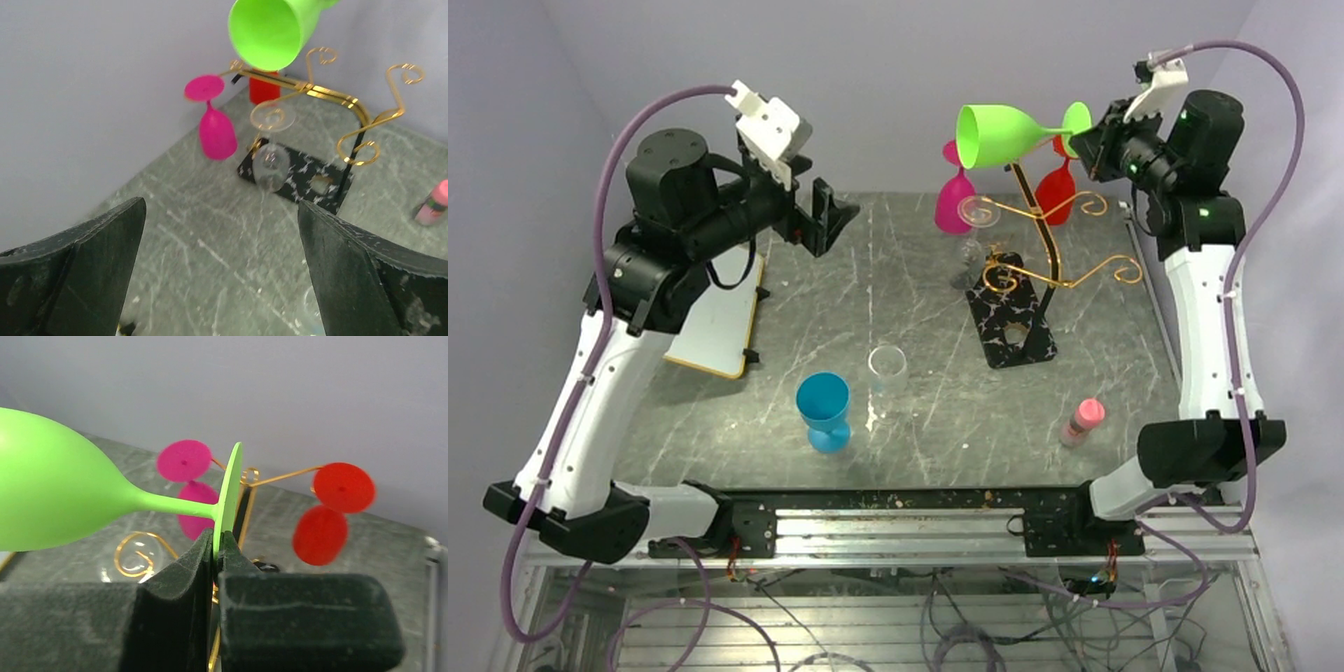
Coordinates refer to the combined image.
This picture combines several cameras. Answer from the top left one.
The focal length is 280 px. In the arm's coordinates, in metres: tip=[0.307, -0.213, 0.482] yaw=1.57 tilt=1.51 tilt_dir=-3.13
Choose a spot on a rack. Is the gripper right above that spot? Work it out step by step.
Rack: at (328, 91)
Going straight down, the gripper lands at: (254, 325)
Offset right in the picture ≈ 0.153 m
Offset up in the picture ≈ 0.314 m
Picture right, in the arm's axes = (cos(yaw), sin(yaw)) = (cos(1.57), sin(1.57)) = (0.001, 1.000)
Picture up, in the arm's axes = (-sin(yaw), cos(yaw)) = (-1.000, 0.001)
Move = offset right × picture right + offset up × picture up = 0.153 × (0.001, 1.000) + 0.314 × (-1.000, 0.001) = (-0.314, 0.153) m
Goal = tip + move = (0.307, -0.213) + (-0.314, 0.153) = (-0.007, -0.060) m
Length of the move = √((-0.314)² + 0.153²) = 0.349 m
Lined up (within 0.02 m)? 0.349 ≥ 0.02, so no
